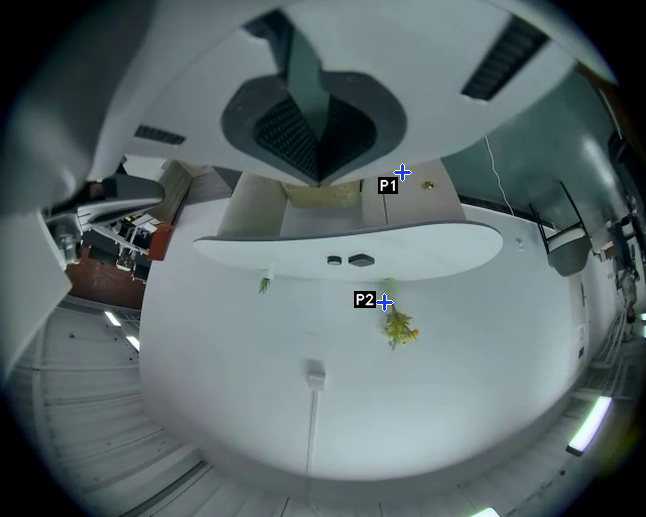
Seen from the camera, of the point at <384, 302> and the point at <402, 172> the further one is the point at <384, 302>.
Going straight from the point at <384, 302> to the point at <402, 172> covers 68.1 cm.
